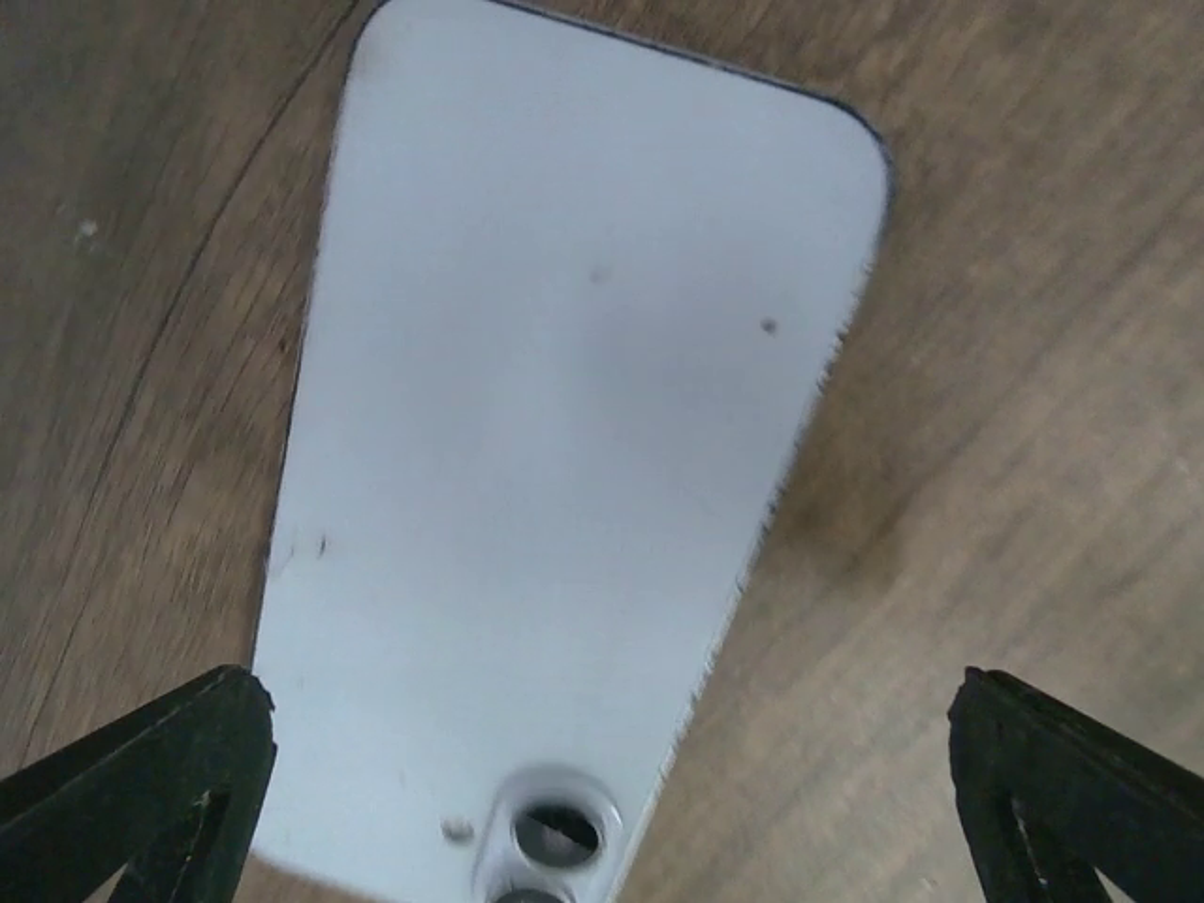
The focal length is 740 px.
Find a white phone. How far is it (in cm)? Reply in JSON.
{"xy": [599, 239], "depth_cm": 9.6}
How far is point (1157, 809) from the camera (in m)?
0.061
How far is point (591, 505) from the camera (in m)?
0.108
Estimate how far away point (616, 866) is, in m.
0.124
